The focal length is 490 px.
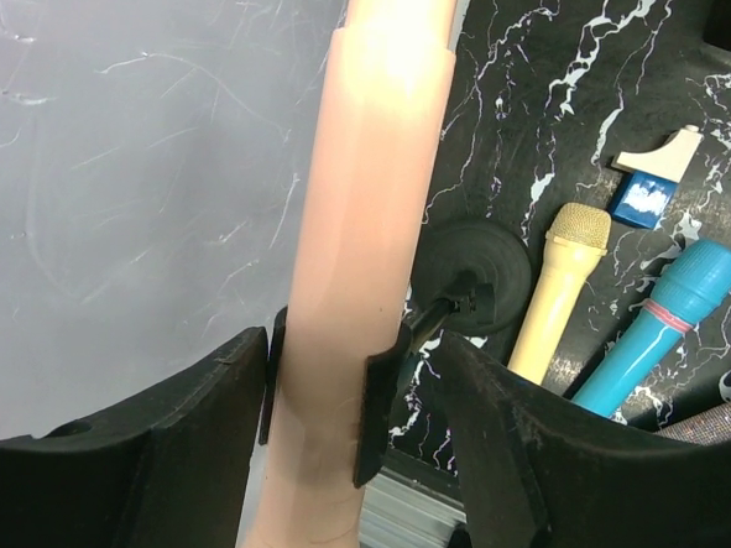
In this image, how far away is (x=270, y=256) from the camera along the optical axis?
368 mm

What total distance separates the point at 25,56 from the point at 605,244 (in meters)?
0.391

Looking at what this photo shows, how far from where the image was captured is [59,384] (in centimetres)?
22.3

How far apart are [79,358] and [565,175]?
1.295 feet

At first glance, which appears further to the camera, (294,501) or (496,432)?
(294,501)

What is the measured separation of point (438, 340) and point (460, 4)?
315 millimetres

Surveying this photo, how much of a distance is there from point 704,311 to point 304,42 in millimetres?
357

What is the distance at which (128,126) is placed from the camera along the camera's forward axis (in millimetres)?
209

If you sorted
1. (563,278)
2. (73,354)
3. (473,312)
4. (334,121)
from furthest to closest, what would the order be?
1. (563,278)
2. (473,312)
3. (73,354)
4. (334,121)

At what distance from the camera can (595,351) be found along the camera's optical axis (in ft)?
1.439

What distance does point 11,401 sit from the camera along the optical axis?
201mm

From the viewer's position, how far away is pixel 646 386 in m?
0.428

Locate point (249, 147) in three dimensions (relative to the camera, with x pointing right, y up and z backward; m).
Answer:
(-0.071, 0.077, -0.296)

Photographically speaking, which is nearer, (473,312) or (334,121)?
(334,121)

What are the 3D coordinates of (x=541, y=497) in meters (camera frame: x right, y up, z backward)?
(0.025, -0.031, -0.067)

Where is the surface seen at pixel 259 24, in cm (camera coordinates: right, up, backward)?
(-5.8, 13.7, -26.5)

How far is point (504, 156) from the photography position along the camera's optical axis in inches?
17.53

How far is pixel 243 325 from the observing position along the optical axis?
0.366 metres

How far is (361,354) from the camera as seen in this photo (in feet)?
0.418

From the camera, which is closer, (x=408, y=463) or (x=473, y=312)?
(x=473, y=312)

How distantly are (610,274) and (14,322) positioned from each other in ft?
1.407

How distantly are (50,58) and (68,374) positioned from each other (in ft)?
0.456

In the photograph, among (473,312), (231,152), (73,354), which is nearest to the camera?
(73,354)
